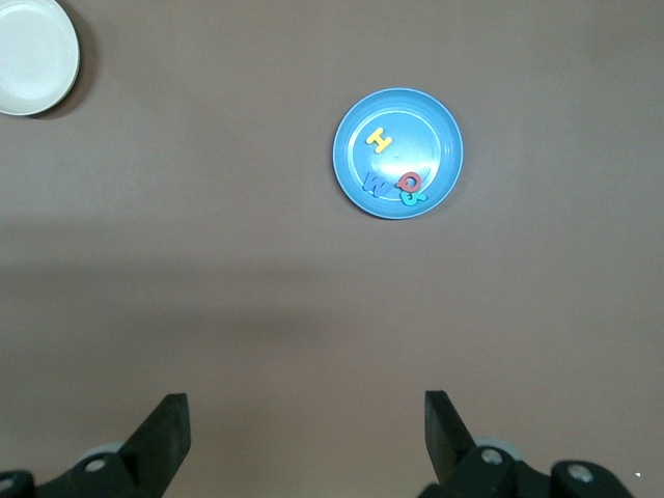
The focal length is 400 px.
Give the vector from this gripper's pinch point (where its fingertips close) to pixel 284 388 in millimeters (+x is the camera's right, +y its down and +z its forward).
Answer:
(-73, 173, 514)

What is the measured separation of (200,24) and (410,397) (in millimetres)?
693

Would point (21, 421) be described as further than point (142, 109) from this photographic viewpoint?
Yes

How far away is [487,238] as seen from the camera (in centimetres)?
63.9

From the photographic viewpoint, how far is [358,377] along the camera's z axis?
2.196 ft

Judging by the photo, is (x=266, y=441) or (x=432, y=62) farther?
(x=266, y=441)

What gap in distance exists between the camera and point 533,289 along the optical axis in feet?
2.109

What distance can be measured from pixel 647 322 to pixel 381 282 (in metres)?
0.433

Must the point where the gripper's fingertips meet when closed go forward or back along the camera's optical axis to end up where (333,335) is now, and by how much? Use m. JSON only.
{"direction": "forward", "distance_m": 0.502}

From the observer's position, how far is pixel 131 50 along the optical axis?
0.638 meters

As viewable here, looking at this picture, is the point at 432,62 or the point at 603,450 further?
the point at 603,450

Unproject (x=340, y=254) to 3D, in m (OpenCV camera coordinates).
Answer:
(0.011, 0.007, 0.653)

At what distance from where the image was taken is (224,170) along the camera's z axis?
64.9 centimetres

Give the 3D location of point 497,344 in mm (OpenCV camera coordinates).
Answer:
(267, 154, 654)

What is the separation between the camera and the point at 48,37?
0.635 m

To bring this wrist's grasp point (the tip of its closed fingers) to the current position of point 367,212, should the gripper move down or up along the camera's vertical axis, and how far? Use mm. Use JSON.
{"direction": "up", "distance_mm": 121}

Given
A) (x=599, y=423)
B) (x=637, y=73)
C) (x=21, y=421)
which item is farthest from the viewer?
(x=21, y=421)

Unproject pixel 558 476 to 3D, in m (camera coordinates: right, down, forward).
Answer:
(0.054, 0.054, 0.095)

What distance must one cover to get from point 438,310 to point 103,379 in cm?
58.6

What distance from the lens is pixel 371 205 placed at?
2.061 ft

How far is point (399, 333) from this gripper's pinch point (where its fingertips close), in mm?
515

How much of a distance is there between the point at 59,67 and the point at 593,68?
2.752 feet

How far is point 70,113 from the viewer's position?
65.2 centimetres

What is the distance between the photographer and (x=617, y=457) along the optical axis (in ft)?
2.168

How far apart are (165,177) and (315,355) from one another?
1.257ft

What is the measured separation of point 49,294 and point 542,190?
2.740ft

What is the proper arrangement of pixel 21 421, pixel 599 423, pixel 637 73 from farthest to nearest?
pixel 21 421
pixel 599 423
pixel 637 73
